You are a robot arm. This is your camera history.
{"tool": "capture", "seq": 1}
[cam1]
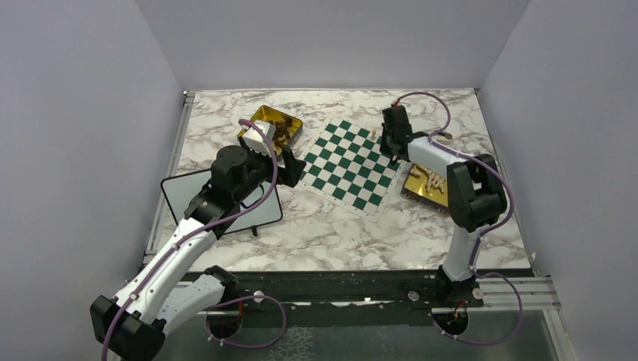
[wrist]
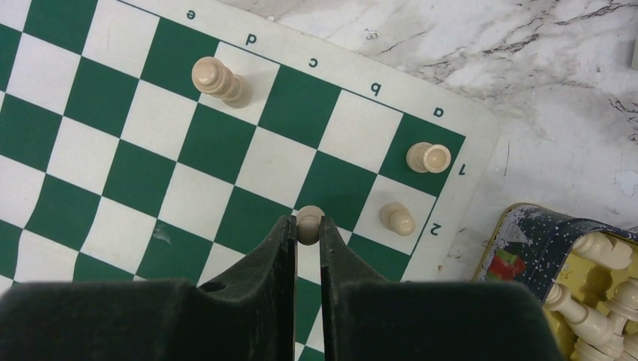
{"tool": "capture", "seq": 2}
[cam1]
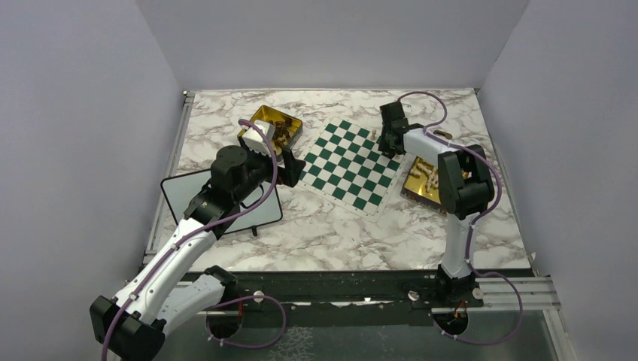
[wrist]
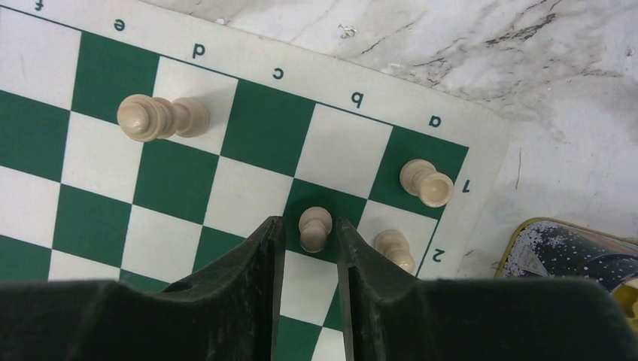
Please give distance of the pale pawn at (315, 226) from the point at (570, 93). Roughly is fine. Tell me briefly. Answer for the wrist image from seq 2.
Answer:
Roughly 130 mm.
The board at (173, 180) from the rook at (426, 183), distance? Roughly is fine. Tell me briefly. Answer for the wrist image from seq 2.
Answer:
Looks like 118 mm.
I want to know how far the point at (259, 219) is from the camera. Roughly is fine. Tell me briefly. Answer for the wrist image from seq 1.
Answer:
It's about 193 mm away.
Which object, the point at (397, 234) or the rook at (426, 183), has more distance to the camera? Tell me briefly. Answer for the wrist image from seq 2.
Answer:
Probably the point at (397, 234).
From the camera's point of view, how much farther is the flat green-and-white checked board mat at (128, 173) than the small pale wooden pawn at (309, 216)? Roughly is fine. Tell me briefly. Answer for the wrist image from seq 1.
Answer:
46 mm behind.
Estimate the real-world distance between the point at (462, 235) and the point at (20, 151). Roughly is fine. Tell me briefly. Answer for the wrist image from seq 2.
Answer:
The distance is about 223 mm.
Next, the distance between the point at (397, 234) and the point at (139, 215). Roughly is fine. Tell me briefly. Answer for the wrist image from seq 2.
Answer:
Just about 130 mm.
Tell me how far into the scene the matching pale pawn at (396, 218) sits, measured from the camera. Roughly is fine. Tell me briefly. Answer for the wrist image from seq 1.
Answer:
About 166 mm from the camera.
